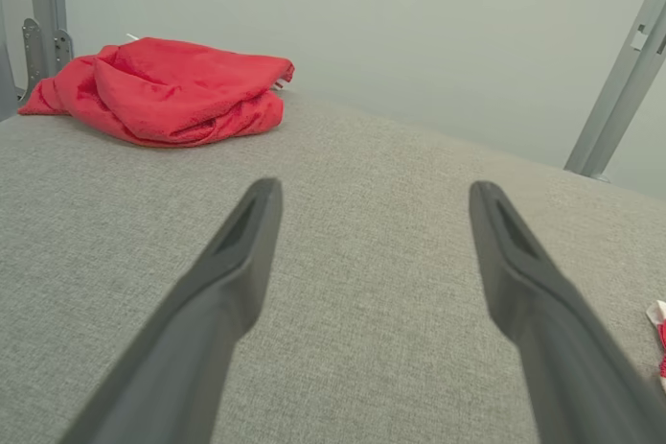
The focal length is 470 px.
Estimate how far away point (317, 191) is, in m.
0.353
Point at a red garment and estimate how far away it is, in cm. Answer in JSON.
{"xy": [163, 92], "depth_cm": 37.9}
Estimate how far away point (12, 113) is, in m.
0.856
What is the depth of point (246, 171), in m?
0.360
